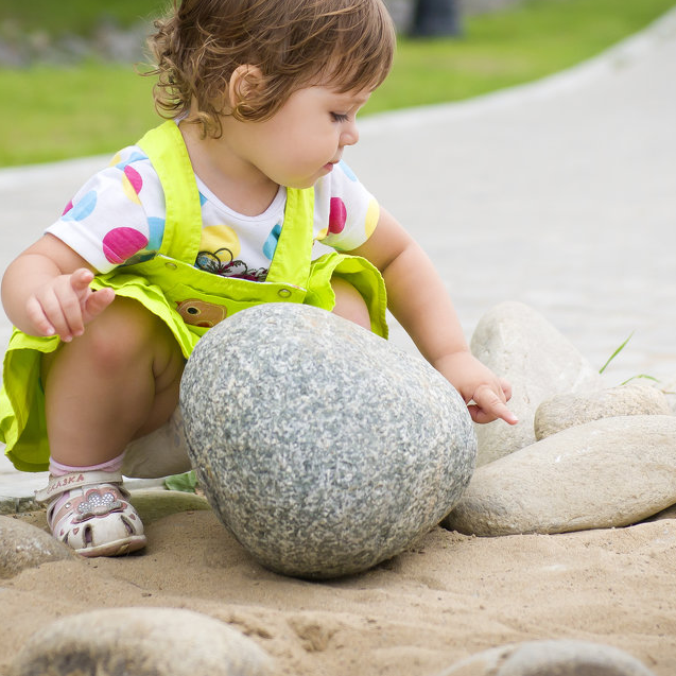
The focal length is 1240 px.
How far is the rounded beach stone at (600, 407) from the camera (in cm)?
332.0
